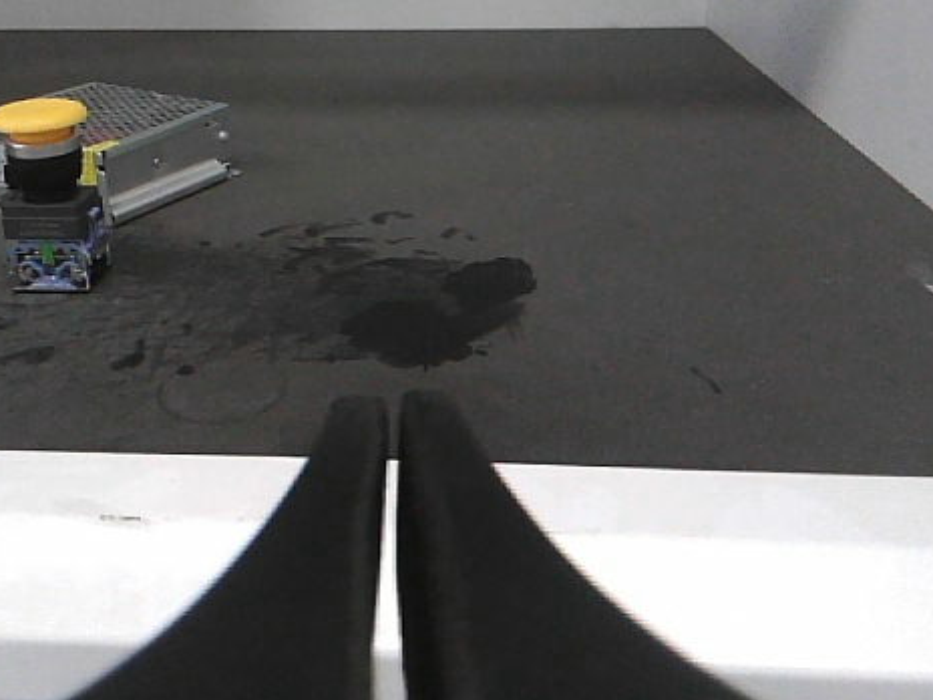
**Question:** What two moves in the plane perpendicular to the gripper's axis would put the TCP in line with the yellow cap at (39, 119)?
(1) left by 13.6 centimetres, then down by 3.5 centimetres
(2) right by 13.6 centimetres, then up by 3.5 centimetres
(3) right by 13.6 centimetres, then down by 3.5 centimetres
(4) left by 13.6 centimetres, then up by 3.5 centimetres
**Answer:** 1

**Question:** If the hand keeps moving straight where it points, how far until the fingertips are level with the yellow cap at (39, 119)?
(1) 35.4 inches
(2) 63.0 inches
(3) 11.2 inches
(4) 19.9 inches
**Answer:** 3

